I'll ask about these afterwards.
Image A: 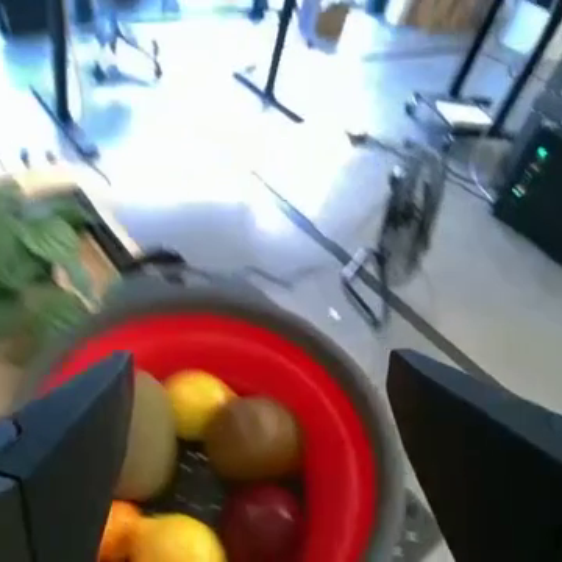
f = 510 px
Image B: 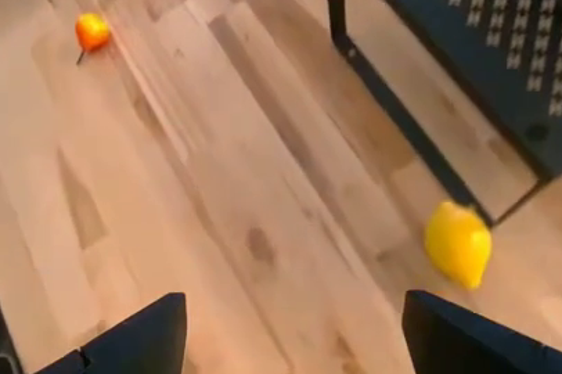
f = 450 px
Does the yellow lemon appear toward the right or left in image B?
right

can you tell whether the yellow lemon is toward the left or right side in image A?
left

